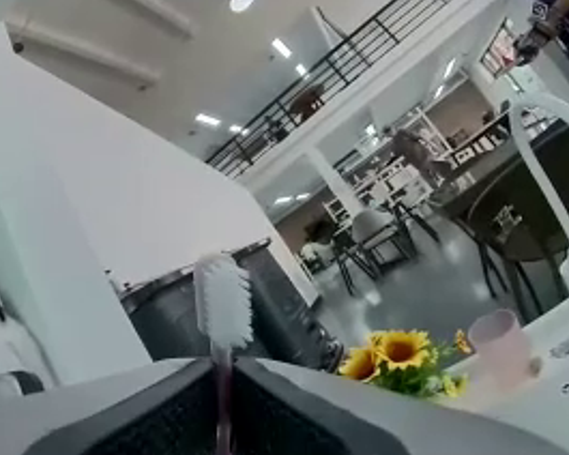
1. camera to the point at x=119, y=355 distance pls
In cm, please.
75.4 centimetres
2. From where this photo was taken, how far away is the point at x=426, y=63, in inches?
219.5 inches
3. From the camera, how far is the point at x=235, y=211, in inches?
163.0 inches
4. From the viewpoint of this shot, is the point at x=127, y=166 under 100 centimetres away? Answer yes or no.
no
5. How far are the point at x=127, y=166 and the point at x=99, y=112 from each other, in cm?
81.3 centimetres
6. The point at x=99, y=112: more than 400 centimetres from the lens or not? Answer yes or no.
no
